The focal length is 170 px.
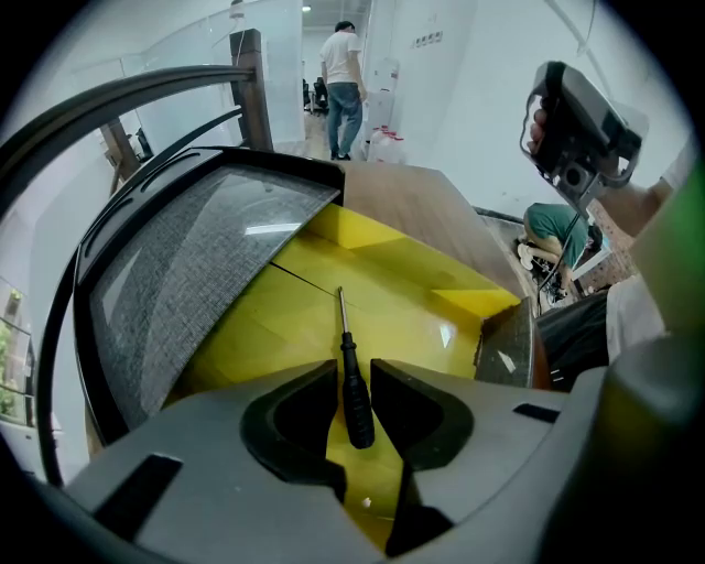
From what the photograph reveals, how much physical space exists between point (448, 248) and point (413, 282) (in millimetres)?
88

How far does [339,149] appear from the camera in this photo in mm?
1771

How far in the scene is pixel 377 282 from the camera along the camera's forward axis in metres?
0.15

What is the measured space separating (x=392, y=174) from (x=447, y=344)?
0.29m

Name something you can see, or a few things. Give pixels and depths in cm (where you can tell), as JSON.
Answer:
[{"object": "black-handled screwdriver", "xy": [346, 350]}, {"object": "open box", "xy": [387, 281], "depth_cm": 14.7}]

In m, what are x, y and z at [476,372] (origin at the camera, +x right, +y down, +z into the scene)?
(0.109, 0.083, 0.117)

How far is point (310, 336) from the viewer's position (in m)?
0.12

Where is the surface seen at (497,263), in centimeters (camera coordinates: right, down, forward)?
(20.1, -2.3, 19.0)

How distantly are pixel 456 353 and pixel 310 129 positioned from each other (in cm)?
433.6

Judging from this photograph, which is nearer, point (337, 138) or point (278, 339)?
point (278, 339)

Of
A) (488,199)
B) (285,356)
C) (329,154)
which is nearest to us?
(285,356)

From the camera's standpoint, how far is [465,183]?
4.226 ft

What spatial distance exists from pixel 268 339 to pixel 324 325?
4.4cm

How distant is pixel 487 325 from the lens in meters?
0.13

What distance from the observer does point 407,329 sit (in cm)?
12.9

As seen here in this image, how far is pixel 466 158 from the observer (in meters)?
1.08

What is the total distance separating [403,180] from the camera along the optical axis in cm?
26.8

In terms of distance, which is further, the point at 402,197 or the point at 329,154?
the point at 329,154
